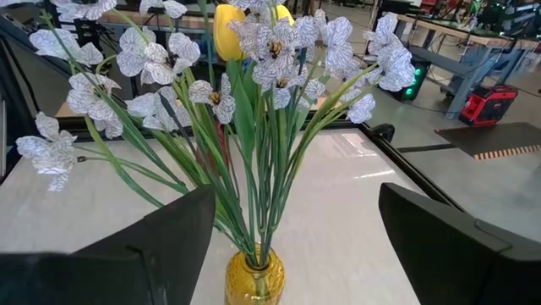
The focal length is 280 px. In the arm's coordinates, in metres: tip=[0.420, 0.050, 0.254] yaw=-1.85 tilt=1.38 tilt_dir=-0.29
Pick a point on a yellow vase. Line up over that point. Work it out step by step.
Yellow vase: at (254, 280)
Going straight down, the gripper lands: below the picture
Error right in the picture ≈ -0.011 m
Error up in the picture ≈ 0.074 m
Picture right, in the arm's axes = (cos(yaw), sin(yaw)) = (cos(-1.85), sin(-1.85)) = (-0.276, -0.961)
Picture up, in the arm's axes = (-sin(yaw), cos(yaw)) = (0.961, -0.276)
Move = error right × picture right + error up × picture up = -0.011 × (-0.276, -0.961) + 0.074 × (0.961, -0.276) = (0.074, -0.010) m
Goal = tip + move = (0.420, 0.050) + (0.074, -0.010) = (0.494, 0.040) m
Length of the move = √(0.074² + (-0.010)²) = 0.075 m
Lined up before the move (within 0.02 m)? 0.075 ≥ 0.02, so no
